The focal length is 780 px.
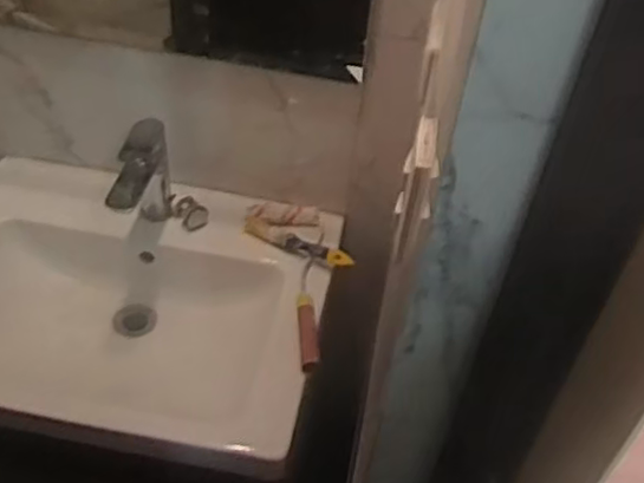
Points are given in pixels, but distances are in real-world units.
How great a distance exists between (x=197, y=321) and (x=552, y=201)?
848 mm

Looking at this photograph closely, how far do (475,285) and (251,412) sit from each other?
584 mm

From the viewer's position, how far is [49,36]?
1122mm

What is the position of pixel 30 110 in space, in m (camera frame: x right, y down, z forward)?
(-0.448, -0.201, 1.220)

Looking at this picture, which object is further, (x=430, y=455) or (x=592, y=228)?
(x=430, y=455)

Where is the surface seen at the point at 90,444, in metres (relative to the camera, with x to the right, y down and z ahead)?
(-0.348, 0.306, 1.186)

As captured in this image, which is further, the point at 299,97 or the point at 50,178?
the point at 50,178

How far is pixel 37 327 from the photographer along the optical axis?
1.143 metres

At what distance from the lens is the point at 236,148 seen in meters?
1.182

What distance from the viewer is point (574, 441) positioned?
1.720 feet

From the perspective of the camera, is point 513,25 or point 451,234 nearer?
point 513,25

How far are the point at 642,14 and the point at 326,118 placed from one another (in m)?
0.798

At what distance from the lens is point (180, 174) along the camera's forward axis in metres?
1.190

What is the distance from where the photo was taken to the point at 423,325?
0.519 meters

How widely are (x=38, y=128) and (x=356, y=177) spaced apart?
19.84 inches

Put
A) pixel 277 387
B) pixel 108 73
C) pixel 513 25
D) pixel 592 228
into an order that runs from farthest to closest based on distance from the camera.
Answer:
pixel 108 73
pixel 277 387
pixel 592 228
pixel 513 25

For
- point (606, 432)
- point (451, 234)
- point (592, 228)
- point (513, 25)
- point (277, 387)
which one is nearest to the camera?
point (513, 25)

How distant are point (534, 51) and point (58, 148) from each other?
3.336ft

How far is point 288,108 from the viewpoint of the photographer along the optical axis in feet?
3.648

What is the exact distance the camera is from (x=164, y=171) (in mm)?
1174

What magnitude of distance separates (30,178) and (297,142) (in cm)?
41.6

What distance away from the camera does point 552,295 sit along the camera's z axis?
1.512 ft

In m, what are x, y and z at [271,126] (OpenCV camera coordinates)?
(-0.073, -0.165, 1.136)
